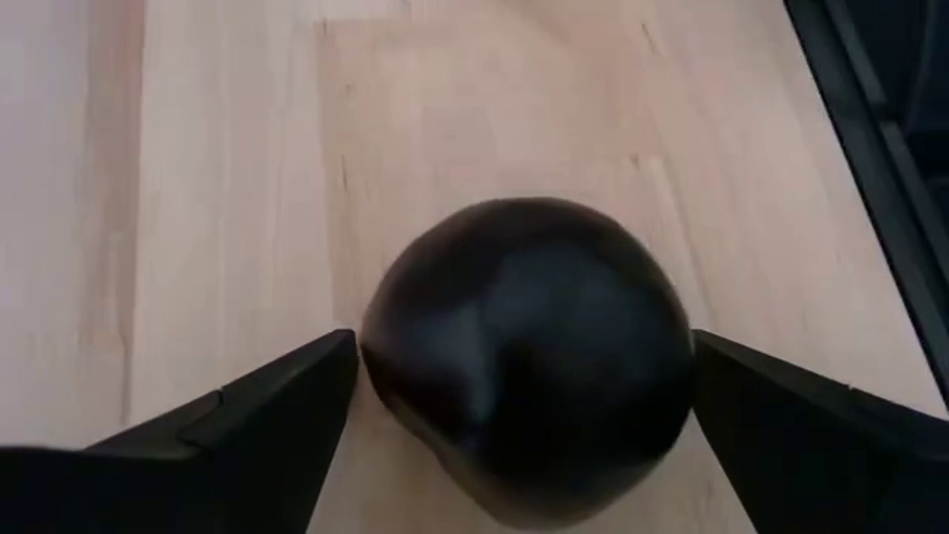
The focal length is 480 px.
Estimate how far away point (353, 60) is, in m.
0.137
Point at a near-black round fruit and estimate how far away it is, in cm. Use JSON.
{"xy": [528, 338], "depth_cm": 7.8}
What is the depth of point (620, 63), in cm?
14.6
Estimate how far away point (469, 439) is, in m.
0.081
